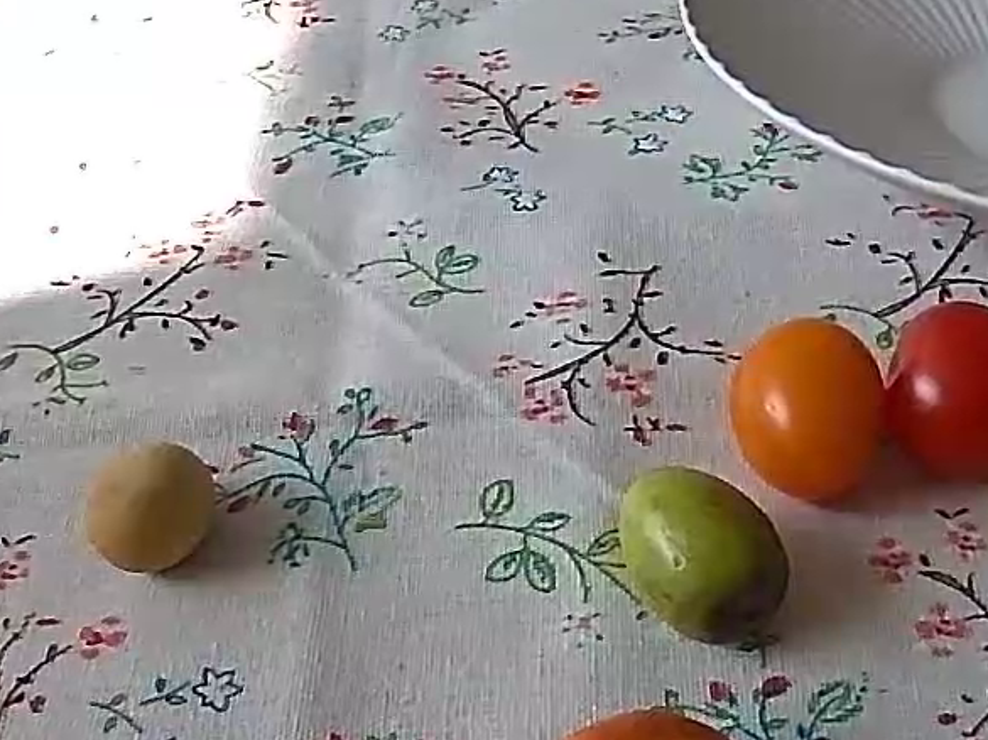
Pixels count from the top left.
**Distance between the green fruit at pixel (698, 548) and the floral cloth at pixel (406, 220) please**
It comes to 144 mm.

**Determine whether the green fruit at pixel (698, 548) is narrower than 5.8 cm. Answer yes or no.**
Yes.

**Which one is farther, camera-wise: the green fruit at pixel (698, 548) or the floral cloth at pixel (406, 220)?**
The more distant is the floral cloth.

